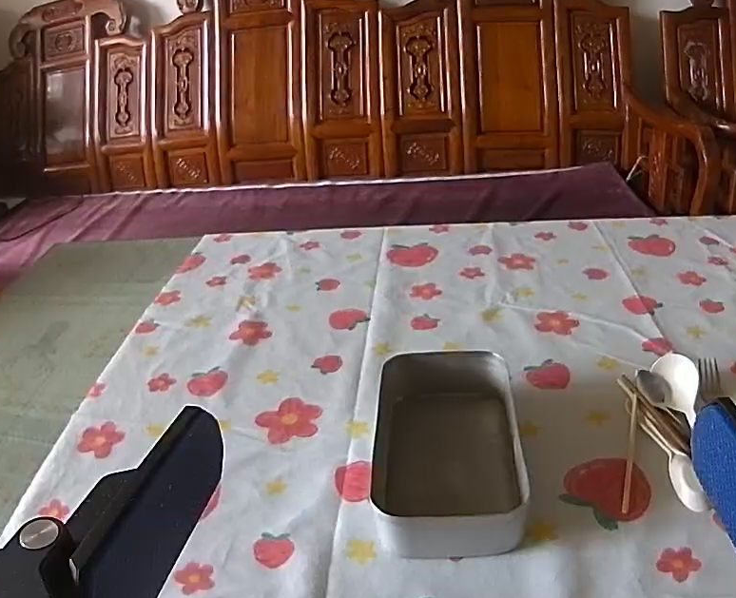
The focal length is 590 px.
Tell me which of the spot at pixel (527, 218) and the spot at pixel (428, 504) sits nearer to the lens.
spot at pixel (428, 504)
Is the spot at pixel (562, 285) set back farther from the camera than the spot at pixel (68, 158)?
No
Has the spot at pixel (257, 484) got more than 9.9in of space between it and the camera?
Yes
What distance separates the spot at pixel (556, 256) from the camera (inches)? Digits only.
33.4
